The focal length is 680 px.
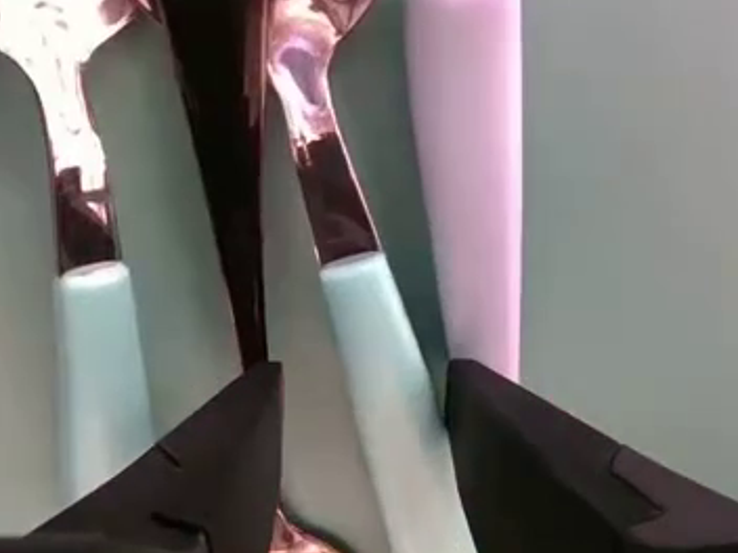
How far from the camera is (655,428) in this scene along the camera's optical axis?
12.7 cm

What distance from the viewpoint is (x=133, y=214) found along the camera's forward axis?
0.334 feet

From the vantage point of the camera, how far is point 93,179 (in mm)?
97

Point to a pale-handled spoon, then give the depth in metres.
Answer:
[95, 369], 0.101 metres

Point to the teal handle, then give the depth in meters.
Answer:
[380,440], 0.111 meters

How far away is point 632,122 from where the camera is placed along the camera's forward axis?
0.104 meters

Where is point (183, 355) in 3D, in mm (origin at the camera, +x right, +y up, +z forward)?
(-30, -13, 109)

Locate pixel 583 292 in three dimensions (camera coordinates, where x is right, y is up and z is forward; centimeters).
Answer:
(3.5, -0.3, 11.5)

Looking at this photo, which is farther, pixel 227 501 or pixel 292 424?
pixel 292 424

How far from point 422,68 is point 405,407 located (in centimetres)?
5.2

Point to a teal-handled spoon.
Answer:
(370, 390)

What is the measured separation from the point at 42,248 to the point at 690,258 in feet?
0.340

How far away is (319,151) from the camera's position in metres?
0.100

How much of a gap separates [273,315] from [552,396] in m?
0.051

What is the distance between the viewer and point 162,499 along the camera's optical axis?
0.202 ft

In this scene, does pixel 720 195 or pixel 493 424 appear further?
pixel 720 195

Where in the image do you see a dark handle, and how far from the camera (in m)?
(214, 97), 0.095 m

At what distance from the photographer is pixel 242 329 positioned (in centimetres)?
10.9

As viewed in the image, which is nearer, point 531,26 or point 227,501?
point 227,501

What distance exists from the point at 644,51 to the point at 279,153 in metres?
0.054

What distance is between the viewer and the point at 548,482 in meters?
0.074
